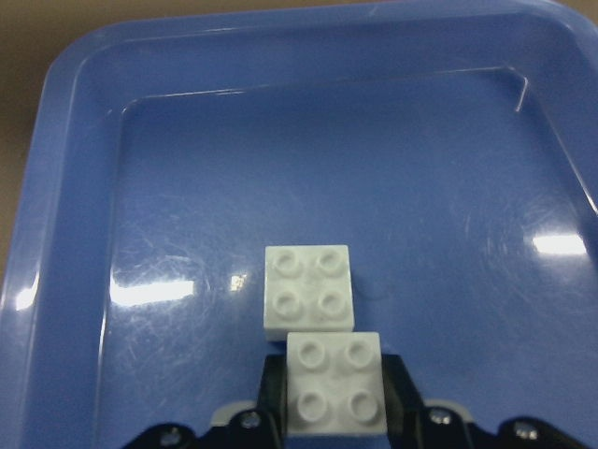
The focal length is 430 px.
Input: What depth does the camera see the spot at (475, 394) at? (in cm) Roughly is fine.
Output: 16 centimeters.
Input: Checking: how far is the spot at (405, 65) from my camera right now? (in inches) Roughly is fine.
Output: 9 inches.
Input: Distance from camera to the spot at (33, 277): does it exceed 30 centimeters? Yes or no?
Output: No.
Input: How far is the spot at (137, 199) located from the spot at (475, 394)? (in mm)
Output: 162 millimeters.
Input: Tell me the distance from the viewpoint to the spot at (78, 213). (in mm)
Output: 178 millimeters.
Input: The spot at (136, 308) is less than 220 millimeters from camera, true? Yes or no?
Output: Yes.
